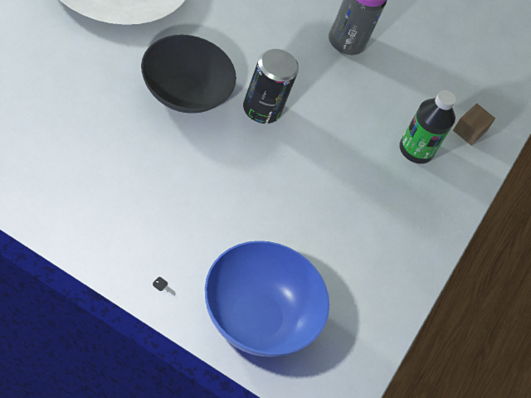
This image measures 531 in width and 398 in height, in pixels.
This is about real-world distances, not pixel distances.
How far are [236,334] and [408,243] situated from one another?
0.34 metres

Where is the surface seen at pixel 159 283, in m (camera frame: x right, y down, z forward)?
(-0.155, 0.124, 1.679)

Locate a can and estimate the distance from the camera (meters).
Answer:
[270, 85], 1.806 meters

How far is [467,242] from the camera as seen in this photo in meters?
1.86

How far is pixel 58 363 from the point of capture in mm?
1075

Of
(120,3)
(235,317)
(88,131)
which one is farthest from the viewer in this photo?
(120,3)

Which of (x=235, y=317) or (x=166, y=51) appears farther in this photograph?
(x=166, y=51)

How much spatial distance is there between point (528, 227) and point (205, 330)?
5.199 feet

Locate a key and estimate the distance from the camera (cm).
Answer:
[163, 285], 167.8 cm

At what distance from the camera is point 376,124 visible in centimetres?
194.8

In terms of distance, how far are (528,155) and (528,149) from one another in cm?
2.1

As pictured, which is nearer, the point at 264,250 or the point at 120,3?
the point at 264,250

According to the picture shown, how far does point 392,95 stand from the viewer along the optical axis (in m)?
1.99

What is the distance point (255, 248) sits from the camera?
1.69 metres

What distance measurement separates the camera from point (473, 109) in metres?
1.97

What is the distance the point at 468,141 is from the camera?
1971 millimetres

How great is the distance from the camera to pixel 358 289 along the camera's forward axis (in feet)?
5.76

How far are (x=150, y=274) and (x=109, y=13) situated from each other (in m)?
0.50

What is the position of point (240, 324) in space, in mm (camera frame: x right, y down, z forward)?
(-37, 184, 1672)
